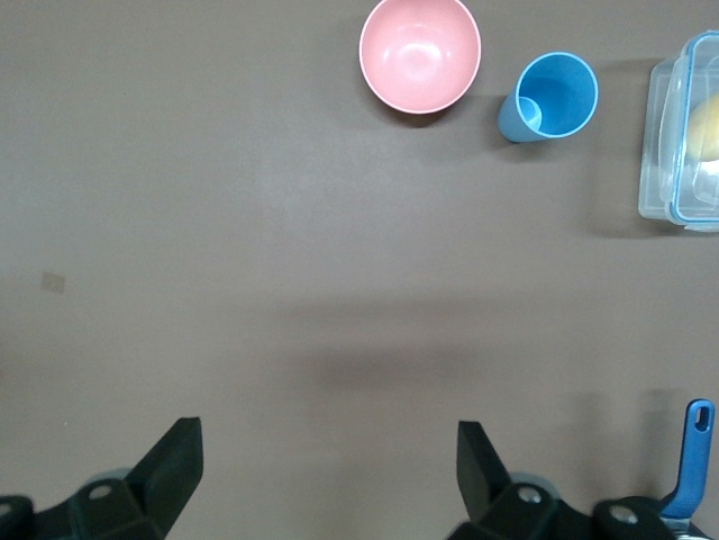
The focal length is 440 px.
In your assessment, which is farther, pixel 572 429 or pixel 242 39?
pixel 572 429

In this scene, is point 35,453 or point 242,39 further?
point 35,453

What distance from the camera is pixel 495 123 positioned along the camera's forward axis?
1.764ft

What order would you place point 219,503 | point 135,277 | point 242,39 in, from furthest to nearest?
point 219,503 → point 135,277 → point 242,39

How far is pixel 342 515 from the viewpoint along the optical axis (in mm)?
602

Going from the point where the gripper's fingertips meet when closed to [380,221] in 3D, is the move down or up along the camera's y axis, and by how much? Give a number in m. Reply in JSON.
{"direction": "up", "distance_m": 0.124}

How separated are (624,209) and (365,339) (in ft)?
1.213

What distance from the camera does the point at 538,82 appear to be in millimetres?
489

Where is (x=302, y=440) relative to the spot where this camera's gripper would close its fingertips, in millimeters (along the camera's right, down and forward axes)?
(-70, 169, 424)

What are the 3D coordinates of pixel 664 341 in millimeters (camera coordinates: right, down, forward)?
(400, 92, 570)

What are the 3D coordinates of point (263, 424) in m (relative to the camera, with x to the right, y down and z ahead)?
(-0.134, 0.206, 0.585)

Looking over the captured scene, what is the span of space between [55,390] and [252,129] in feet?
1.439

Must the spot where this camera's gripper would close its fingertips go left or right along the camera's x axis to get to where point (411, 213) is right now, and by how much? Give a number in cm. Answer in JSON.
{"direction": "right", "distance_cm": 7.3}

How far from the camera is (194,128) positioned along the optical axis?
0.539 metres

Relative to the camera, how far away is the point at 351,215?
55.1 cm

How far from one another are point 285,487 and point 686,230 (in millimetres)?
631

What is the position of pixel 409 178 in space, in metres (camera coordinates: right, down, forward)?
(0.059, -0.117, 0.546)

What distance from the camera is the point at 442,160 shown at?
543 mm

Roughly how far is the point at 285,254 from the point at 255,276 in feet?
0.159

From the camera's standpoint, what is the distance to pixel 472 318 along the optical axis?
1.859ft

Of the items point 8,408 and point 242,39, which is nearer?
point 242,39

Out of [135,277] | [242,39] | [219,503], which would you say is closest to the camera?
[242,39]

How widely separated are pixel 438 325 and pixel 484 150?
0.753 ft

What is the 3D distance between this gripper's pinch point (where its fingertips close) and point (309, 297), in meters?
0.405

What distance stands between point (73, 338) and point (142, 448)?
175mm

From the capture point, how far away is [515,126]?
1.585ft

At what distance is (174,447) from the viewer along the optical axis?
129 mm
